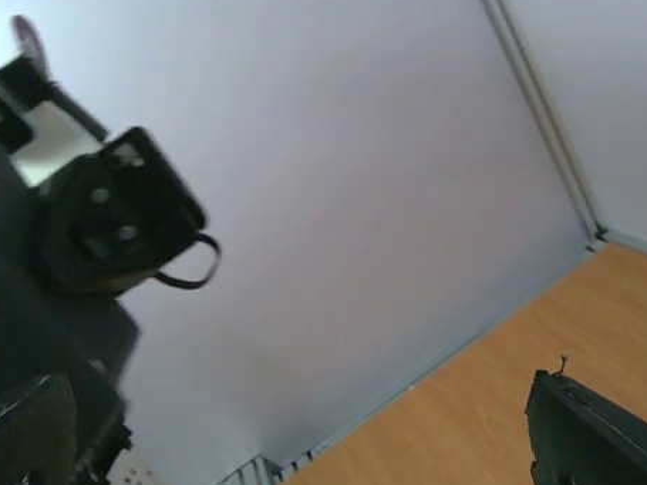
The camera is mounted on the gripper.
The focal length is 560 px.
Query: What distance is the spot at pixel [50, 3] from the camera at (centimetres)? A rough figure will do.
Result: 70 centimetres.
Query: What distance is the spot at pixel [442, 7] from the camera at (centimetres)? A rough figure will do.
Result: 85 centimetres.
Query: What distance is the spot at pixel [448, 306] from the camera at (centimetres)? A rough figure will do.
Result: 101 centimetres.
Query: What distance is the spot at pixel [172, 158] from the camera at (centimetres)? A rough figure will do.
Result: 81 centimetres.
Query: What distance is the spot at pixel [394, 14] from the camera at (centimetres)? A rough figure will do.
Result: 83 centimetres.
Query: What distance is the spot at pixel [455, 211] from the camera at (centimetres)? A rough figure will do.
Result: 96 centimetres.
